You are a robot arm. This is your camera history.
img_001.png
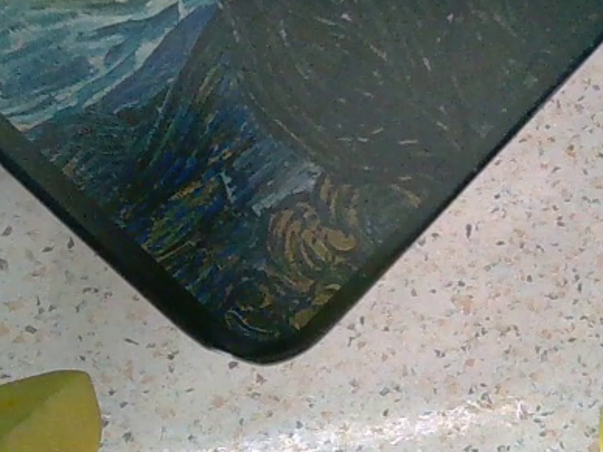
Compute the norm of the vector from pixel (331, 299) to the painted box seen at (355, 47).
~42mm
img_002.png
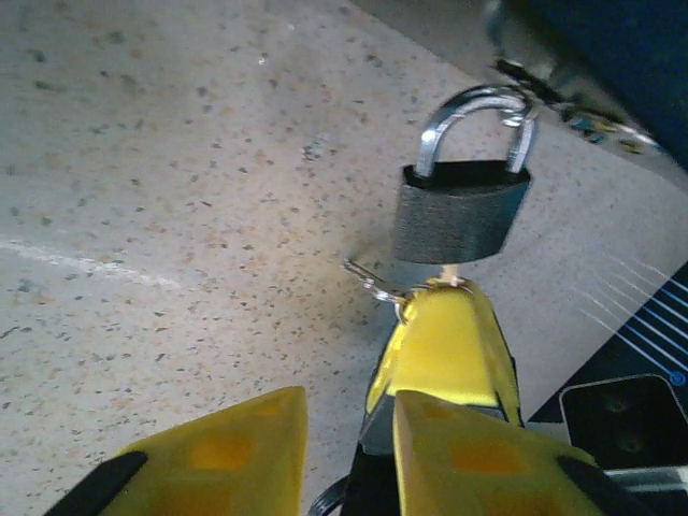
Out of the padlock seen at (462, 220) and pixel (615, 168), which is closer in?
the padlock seen at (462, 220)
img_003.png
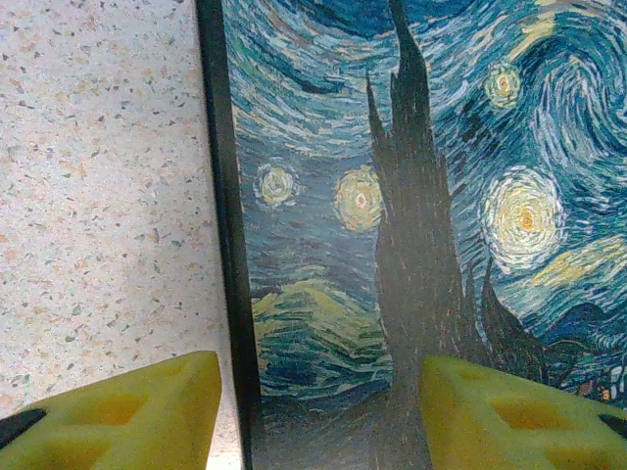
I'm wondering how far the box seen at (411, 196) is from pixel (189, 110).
~107mm
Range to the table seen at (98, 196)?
~152mm
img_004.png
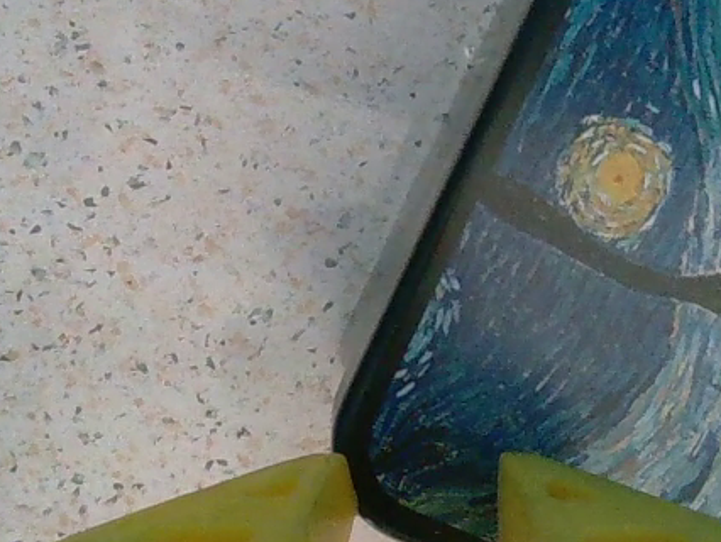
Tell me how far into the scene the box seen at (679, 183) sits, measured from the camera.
~92mm
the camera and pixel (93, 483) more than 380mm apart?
no
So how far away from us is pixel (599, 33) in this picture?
~90mm
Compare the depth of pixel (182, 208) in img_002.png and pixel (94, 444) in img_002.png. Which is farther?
pixel (94, 444) in img_002.png
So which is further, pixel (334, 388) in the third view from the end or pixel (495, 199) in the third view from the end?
pixel (334, 388) in the third view from the end
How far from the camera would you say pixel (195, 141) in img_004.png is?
~171mm
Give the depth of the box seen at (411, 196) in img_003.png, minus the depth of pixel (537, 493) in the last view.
25mm
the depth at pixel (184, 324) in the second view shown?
~151mm
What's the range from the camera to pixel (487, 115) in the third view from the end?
~172mm
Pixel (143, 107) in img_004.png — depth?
~170mm
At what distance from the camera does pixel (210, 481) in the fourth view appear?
~175mm
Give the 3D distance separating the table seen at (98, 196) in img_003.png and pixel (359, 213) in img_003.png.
~112mm
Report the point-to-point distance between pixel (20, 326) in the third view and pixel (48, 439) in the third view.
~116mm
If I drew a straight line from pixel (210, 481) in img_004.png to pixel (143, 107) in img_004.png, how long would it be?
~98mm
